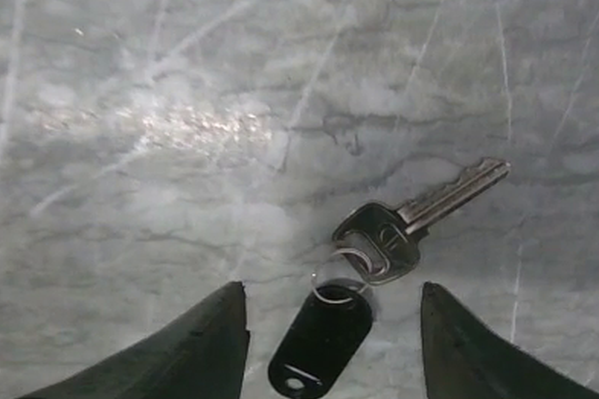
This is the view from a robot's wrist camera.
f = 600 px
true width of the black tag at (325, 337): 21 millimeters
camera-to-metal key at (421, 212) distance: 169 millimeters
